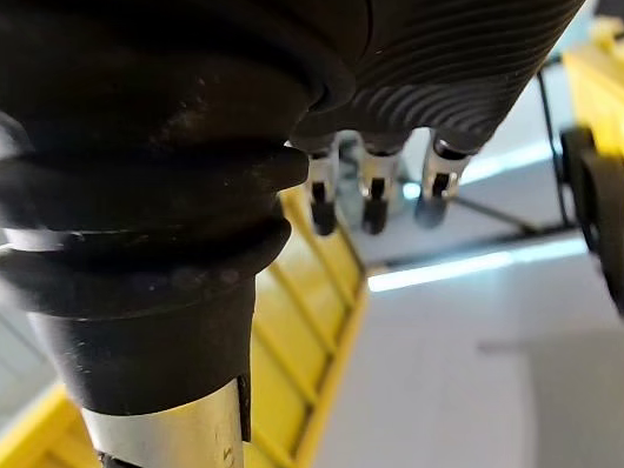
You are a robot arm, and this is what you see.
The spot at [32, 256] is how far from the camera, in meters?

About 0.057 m.

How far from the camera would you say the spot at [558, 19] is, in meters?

About 0.066 m.

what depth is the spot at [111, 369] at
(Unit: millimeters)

Depth: 65 mm.

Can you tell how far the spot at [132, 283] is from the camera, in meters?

It's roughly 0.055 m from the lens.

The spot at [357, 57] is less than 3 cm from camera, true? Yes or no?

No

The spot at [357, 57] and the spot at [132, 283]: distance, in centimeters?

5.5 cm

